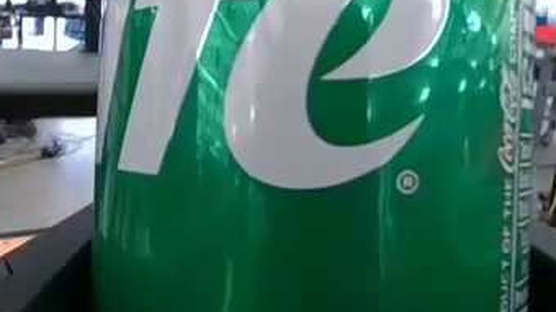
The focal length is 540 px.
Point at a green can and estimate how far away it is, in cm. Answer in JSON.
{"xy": [319, 89], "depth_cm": 5.8}
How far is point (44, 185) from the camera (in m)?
3.056
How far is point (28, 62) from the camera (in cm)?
109.5
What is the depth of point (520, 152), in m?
0.065
